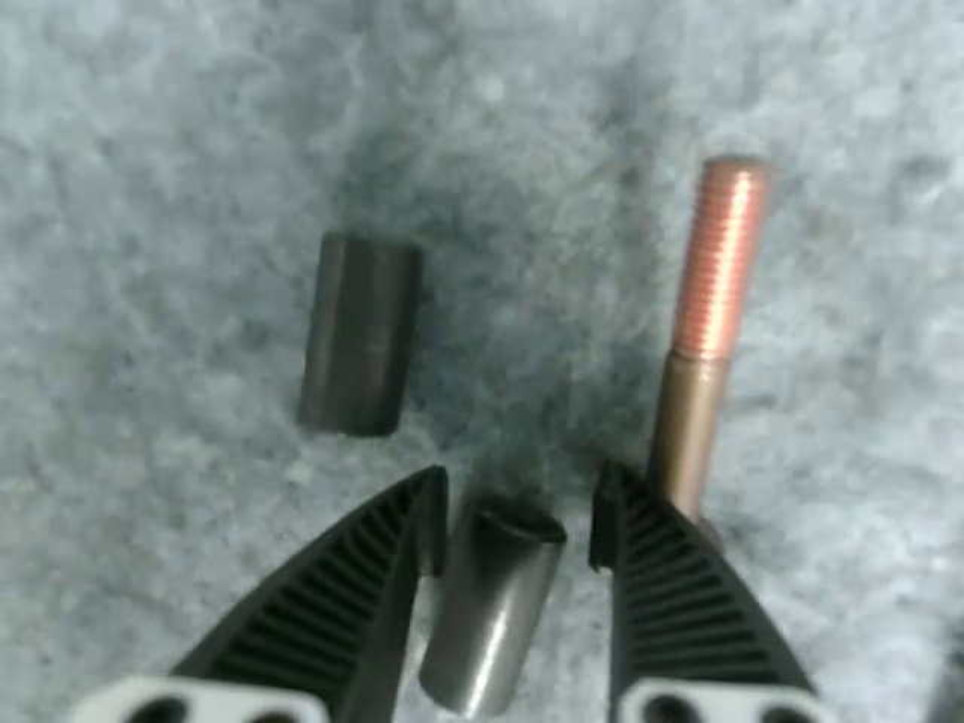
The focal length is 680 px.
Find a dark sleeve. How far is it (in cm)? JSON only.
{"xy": [488, 606], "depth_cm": 11.8}
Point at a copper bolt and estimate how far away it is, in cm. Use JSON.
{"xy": [705, 323], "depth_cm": 10.3}
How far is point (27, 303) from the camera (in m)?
0.131
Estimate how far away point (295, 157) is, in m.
0.124
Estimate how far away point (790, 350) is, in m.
0.121
